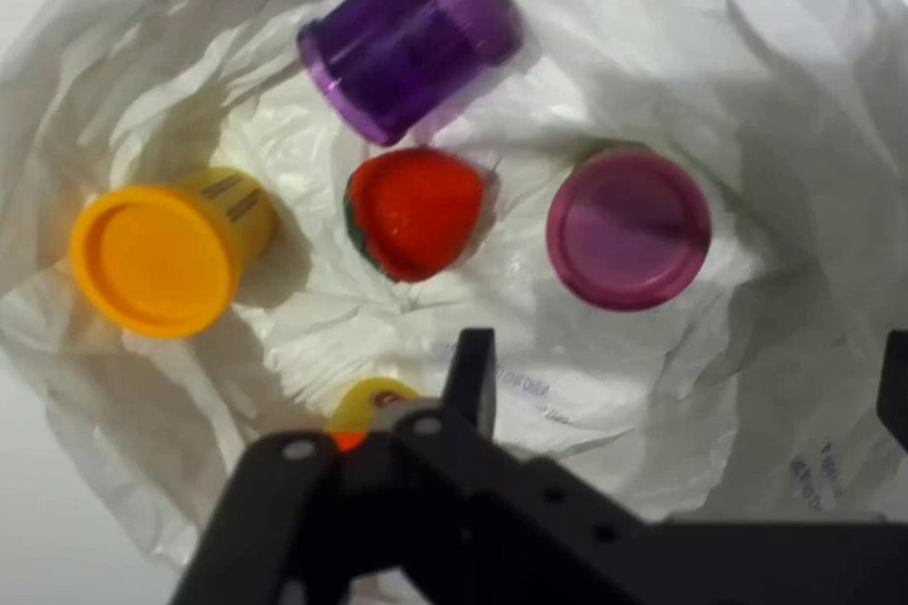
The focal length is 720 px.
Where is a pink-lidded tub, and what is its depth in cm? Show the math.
Location: (630, 230)
Endpoints: (546, 230), (711, 230)
Size in the image = 711 - 546 = 165 px
Physical size ≈ 5.1 cm
Distance from the camera = focal length × physical size / size in the image = 720 × 5.1 / 165 = 22.3 cm
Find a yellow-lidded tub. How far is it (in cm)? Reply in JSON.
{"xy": [153, 261], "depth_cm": 23.3}
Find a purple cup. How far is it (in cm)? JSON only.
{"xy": [413, 38], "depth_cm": 21.7}
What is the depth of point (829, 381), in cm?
27.2
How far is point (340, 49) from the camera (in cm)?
21.9
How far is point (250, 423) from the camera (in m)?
0.279
